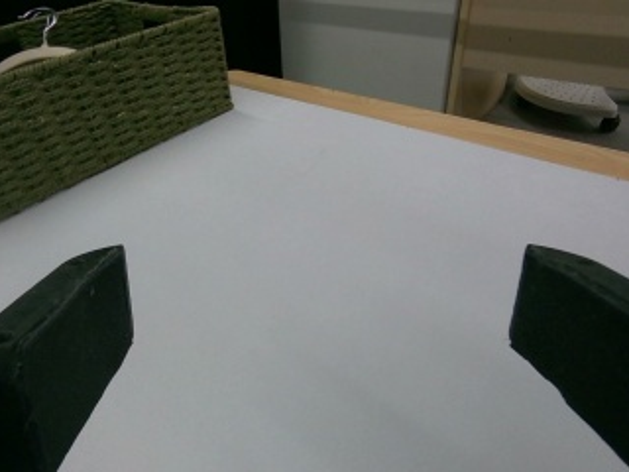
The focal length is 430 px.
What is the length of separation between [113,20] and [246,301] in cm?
56.4

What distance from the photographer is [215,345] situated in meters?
0.265

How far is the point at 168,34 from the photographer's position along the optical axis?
44.9 cm

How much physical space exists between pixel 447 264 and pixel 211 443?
0.196m

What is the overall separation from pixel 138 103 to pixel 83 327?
1.439 ft

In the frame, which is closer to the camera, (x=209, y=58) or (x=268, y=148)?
(x=268, y=148)

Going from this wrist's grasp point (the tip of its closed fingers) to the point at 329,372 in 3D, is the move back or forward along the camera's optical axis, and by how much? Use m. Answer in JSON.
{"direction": "forward", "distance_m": 0.135}

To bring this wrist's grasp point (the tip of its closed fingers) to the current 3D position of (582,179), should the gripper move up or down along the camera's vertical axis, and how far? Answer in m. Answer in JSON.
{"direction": "up", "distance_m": 0.055}

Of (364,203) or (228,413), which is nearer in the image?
(228,413)

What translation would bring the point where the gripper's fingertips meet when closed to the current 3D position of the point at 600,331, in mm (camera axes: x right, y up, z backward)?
(49, -10, 35)

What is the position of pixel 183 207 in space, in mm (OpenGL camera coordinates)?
(-121, 26, -386)

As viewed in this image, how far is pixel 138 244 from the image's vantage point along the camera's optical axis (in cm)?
34.8

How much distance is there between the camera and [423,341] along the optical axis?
0.263 metres

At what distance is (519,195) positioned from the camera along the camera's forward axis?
0.371m

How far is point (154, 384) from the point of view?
24.5 centimetres

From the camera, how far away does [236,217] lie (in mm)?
371

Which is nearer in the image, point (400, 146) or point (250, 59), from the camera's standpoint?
point (400, 146)

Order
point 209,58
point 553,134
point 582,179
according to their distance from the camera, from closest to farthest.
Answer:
point 582,179, point 209,58, point 553,134

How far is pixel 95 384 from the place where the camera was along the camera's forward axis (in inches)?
3.02

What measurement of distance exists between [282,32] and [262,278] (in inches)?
63.57

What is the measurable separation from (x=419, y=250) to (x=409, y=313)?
0.062 meters

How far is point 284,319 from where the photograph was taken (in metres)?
0.280

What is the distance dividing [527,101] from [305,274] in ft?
6.280

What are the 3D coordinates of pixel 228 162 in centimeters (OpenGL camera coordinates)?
(-9.1, 7.8, -44.9)

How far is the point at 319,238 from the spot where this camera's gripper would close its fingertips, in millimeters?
228

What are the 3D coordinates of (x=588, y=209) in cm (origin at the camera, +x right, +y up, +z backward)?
(21.5, 2.1, -35.2)

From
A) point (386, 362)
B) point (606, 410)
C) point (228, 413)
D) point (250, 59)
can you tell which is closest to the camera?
point (606, 410)
